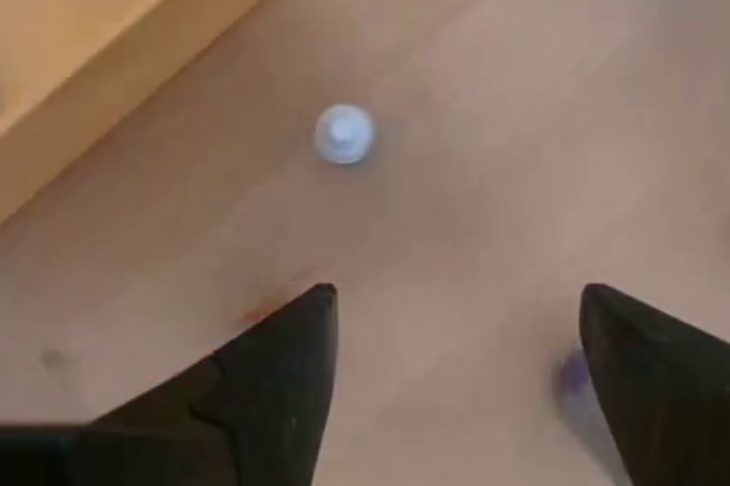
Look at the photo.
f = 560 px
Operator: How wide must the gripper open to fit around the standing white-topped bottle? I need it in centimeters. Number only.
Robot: 1.8
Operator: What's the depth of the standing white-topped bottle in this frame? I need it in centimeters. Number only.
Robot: 15.7
